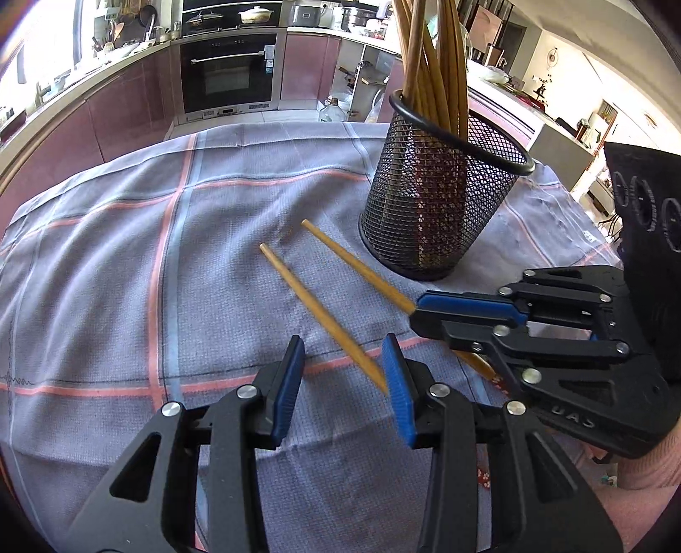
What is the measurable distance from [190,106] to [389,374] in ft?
7.920

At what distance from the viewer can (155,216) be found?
0.153 m

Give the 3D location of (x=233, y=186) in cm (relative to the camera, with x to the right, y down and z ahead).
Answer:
(-8.6, -6.9, 18.4)

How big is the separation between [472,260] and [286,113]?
89.41 inches

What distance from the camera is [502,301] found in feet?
0.371

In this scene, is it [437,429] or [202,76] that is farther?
[202,76]

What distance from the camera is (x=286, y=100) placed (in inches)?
74.00

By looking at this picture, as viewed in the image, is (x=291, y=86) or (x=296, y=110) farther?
(x=296, y=110)

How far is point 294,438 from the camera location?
10.2 centimetres

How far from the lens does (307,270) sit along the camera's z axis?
15.5cm

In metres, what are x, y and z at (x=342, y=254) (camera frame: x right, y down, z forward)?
(0.000, -0.013, 0.165)

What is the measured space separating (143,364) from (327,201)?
165mm

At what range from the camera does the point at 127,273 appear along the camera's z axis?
0.410 feet

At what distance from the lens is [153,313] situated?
4.66 inches

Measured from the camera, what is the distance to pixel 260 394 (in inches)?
3.03

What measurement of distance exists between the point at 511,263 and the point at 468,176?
13.3 cm

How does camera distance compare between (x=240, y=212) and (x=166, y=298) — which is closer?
(x=166, y=298)

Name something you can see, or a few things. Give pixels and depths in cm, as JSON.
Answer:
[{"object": "checked cloth", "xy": [127, 264], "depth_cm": 12.8}]
